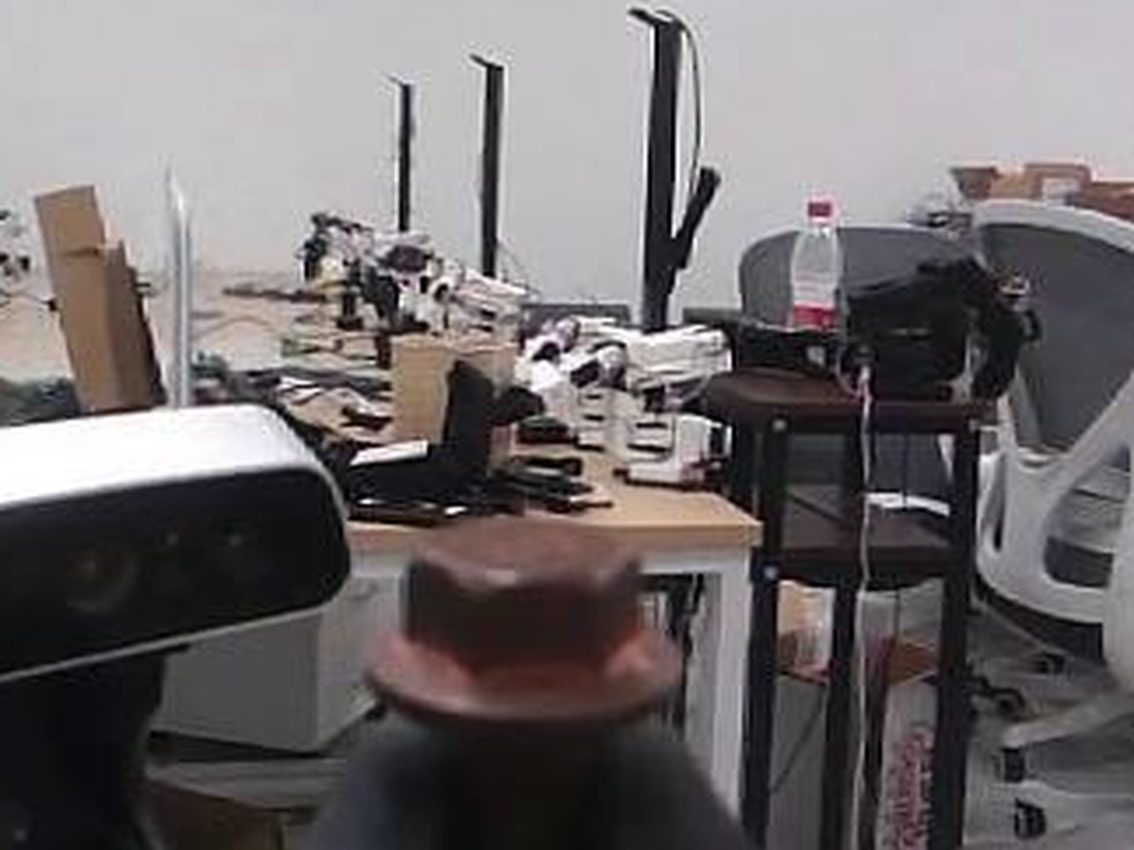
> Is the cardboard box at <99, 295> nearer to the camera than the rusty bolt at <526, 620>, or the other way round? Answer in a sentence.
In this photo, of the rusty bolt at <526, 620> and the cardboard box at <99, 295>, the one closer to the camera is the rusty bolt.
